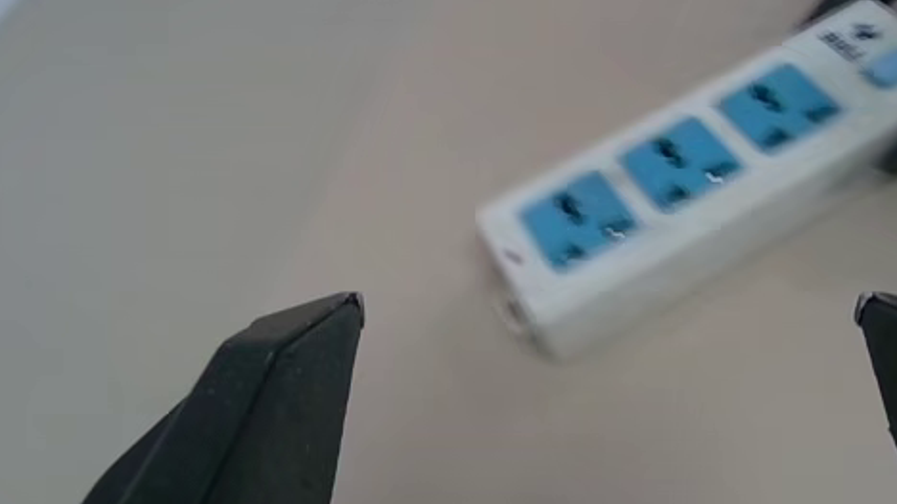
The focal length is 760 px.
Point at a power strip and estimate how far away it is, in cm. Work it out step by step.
Pixel: (620, 230)
Endpoints: (687, 98), (767, 244)
Size in pixels = sqrt((767 - 687)^2 + (244 - 98)^2) = 166 px
Real size: about 6.3 cm
Depth = focal length * real size / size in pixels = 760 * 6.3 / 166 = 28.8 cm
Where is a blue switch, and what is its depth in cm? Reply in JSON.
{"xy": [892, 69], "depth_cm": 26.9}
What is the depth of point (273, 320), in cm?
8.6
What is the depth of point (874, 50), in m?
0.277
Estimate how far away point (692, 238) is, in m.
0.257
